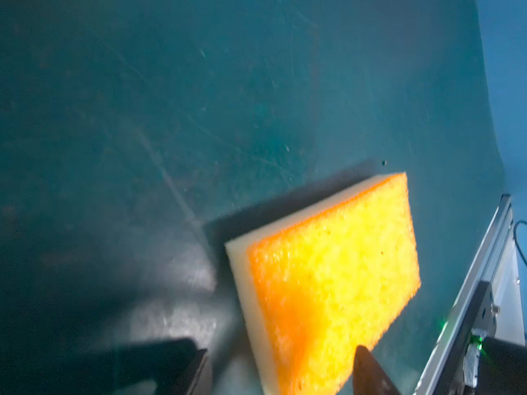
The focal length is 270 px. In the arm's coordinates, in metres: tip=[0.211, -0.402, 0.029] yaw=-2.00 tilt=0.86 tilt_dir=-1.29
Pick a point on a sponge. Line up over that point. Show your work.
Sponge: at (326, 271)
Where the gripper would land: (269, 355)
Gap right in the picture ~ 0.027 m
Gap up in the picture ~ 0.025 m
Picture right, in the arm's axes = (cos(yaw), sin(yaw)) = (cos(-2.00), sin(-2.00)) = (-0.416, -0.909)
Picture up, in the arm's axes = (-sin(yaw), cos(yaw)) = (0.909, -0.416)
Move = gap right * picture right + gap up * picture up = 0.027 * (-0.416, -0.909) + 0.025 * (0.909, -0.416) = (0.011, -0.035) m
Target = tip + move = (0.211, -0.402) + (0.011, -0.035) = (0.222, -0.437) m
Length of the move = sqrt(0.011**2 + (-0.035)**2) = 0.037 m
Already lined up (within 0.02 m)? 0.037 >= 0.02, so no
